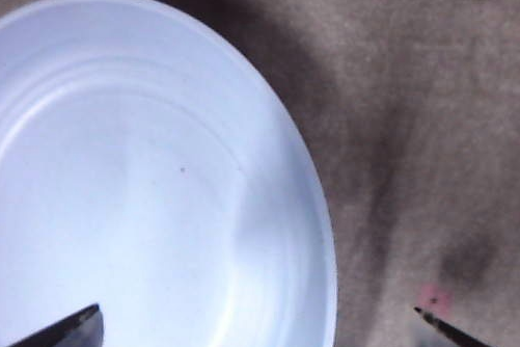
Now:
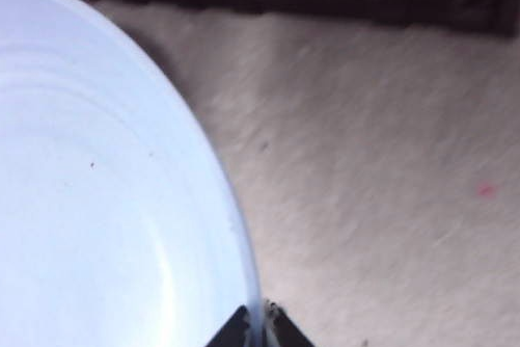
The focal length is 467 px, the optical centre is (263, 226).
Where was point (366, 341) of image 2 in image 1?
out of view
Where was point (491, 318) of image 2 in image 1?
out of view
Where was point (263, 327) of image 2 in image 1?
on the gripper
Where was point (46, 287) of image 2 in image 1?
out of view
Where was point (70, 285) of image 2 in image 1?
out of view
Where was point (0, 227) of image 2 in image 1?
out of view
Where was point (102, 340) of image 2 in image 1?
out of view
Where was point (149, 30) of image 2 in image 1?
out of view
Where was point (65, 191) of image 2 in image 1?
out of view
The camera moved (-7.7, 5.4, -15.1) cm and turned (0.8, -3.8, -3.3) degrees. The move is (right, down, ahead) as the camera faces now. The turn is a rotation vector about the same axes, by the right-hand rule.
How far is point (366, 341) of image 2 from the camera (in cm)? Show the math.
In image 1: out of view, so can't triangulate
Estimated depth ≈ 33.7 cm
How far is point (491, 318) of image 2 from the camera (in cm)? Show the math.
In image 1: out of view, so can't triangulate
Estimated depth ≈ 30.3 cm
